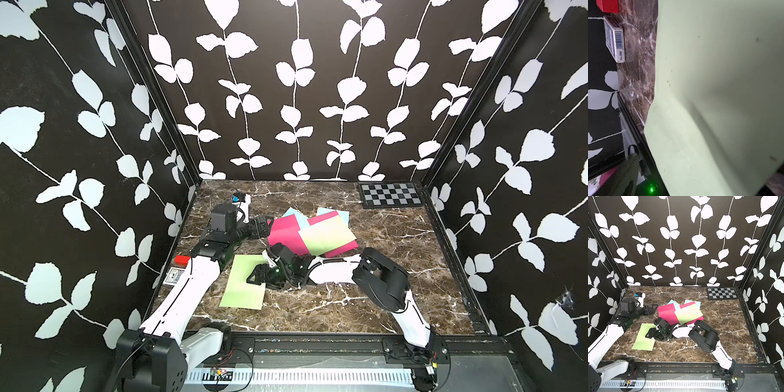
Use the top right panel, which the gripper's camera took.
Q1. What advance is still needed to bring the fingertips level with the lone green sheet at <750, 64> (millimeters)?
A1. Still 6 millimeters.

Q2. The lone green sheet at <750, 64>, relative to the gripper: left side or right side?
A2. The answer is right.

